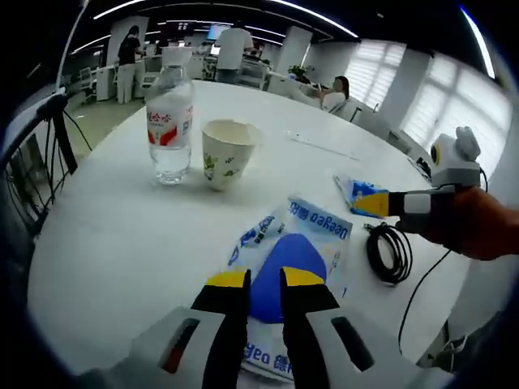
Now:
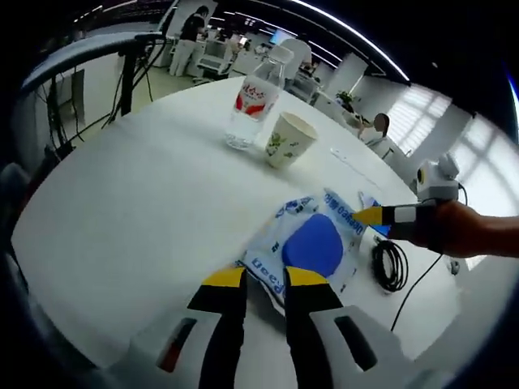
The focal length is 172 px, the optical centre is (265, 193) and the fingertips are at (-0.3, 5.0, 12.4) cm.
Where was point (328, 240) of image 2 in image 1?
[305, 262]
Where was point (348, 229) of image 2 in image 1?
[329, 237]
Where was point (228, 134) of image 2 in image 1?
[157, 171]
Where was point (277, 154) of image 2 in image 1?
[216, 176]
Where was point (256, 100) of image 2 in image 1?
[164, 125]
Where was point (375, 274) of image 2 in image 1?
[372, 268]
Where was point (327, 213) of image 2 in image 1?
[297, 229]
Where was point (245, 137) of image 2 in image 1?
[175, 168]
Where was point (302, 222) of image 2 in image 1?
[266, 254]
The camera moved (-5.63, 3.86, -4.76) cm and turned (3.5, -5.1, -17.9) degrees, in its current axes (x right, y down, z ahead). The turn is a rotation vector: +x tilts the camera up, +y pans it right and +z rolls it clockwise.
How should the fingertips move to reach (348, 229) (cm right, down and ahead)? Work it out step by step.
Same point in image 1: (329, 237)
Lens distortion: small
With the camera's turn undone = (329, 237) rotated by (-3.5, 5.1, 17.9) degrees = (329, 271)
Shift in y = 271 − 229 = 42 px
Pixels from centre = 271 − 193 = 78 px
Depth = (focal length × move down − pixels from centre × move ahead) ÷ shift = (172 × 3.86 − 78 × (-4.76)) ÷ 42 = (663.92 − (-371.28)) ÷ 42 = 1035.2 ÷ 42 = 24.6 cm
Right of the camera ≈ 13.2 cm
Down from the camera ≈ 5.9 cm
From the fingertips = (right, down, depth) − fingertips = (13.2, 5.9, 24.6) − (-0.3, 5.0, 12.4) = (13.5, 0.9, 12.2) cm
Would the fingertips close on that exact spot? no
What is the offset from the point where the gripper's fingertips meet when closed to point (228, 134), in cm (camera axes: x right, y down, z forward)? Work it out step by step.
Same point in image 1: (157, 171)
Lens distortion: too large to triangulate
Depth ≈ 26.6 cm
Right of the camera ≈ -6.1 cm
Down from the camera ≈ -9.7 cm
From the fingertips = (right, down, depth) − fingertips = (-6.1, -9.7, 26.6) − (-0.3, 5.0, 12.4) = (-5.8, -14.7, 14.2) cm
Would the fingertips close on that exact spot? no
